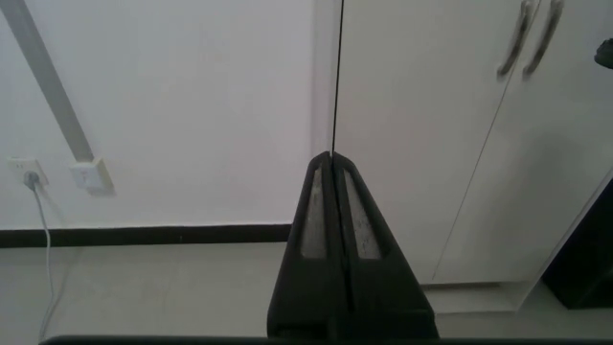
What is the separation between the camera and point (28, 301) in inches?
27.78

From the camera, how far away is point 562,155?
18.10 inches

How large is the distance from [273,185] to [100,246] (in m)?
0.494

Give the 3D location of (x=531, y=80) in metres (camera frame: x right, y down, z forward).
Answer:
(0.288, -0.121, 0.392)

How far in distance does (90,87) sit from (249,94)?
307mm

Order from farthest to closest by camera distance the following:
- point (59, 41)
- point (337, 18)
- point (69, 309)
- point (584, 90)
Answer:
point (69, 309) > point (59, 41) > point (584, 90) > point (337, 18)

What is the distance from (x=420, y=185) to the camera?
47.9 centimetres

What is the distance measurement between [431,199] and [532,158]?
15.5 cm

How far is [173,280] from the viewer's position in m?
0.752

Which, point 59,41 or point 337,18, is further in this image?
point 59,41

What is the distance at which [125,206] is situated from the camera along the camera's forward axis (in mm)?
761

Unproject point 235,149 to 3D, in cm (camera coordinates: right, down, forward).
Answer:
(-15.4, -5.7, 69.3)

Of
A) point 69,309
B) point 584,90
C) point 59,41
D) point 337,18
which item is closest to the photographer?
point 337,18

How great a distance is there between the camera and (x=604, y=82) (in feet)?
1.312

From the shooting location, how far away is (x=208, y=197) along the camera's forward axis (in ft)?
2.494

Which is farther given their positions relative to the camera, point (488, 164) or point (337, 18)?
point (488, 164)

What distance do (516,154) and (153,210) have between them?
766 mm

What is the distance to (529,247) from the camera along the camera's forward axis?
1.901 feet

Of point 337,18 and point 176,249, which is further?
point 176,249

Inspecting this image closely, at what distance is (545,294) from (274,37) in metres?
0.880

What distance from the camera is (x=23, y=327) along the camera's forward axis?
0.666 metres

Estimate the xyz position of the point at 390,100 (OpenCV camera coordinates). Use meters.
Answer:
(0.107, -0.095, 0.392)

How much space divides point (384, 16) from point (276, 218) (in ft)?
1.885
